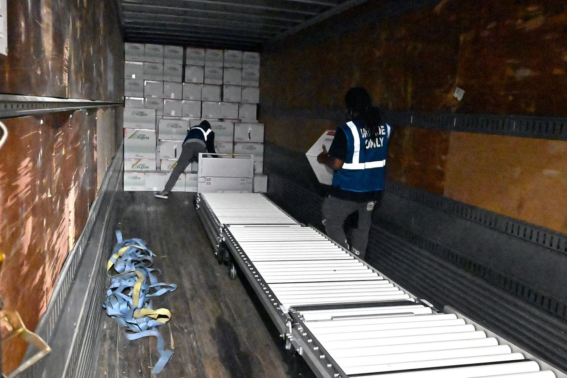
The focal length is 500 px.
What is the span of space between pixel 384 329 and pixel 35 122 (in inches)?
69.0

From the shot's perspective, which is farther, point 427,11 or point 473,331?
point 427,11

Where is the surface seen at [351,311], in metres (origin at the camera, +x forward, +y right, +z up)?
(2.60, 0.35, -0.63)

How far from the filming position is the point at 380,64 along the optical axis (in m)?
4.54

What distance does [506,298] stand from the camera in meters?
2.86

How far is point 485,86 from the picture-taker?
10.2ft

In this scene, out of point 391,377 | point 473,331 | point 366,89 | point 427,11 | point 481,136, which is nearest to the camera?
point 391,377

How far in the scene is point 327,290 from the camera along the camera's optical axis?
9.68 ft

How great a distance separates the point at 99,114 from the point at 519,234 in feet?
9.00

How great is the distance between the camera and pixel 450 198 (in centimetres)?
347

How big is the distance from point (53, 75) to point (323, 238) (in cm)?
310

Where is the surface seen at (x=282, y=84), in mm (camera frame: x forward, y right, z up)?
(7824, -17, 1627)

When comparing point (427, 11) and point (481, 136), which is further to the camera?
point (427, 11)

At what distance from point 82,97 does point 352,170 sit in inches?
88.1

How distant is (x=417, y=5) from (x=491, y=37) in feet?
3.37

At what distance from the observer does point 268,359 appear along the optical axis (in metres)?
3.07

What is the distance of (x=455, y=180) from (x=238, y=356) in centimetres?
184

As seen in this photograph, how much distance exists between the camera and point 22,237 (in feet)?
3.72

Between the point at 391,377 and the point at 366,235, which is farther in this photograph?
the point at 366,235

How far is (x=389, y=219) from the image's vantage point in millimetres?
4289

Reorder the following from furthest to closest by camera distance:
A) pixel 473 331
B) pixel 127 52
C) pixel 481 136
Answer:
pixel 127 52 > pixel 481 136 > pixel 473 331

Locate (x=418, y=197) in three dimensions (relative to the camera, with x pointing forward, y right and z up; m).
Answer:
(3.87, 1.04, -0.07)

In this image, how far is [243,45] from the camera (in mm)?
9281
